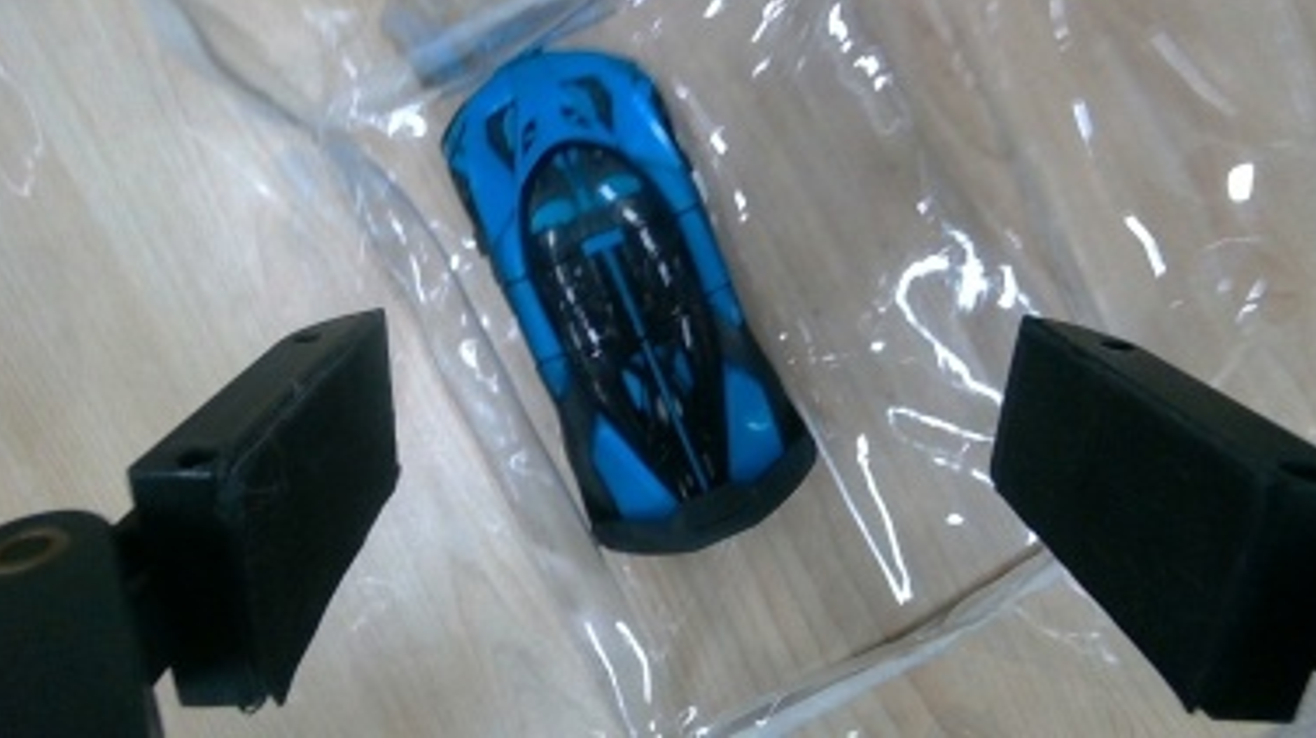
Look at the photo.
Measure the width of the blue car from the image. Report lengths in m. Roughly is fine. approx. 0.06m
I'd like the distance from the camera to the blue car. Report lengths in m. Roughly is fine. approx. 0.22m
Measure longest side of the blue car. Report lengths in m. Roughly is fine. approx. 0.15m
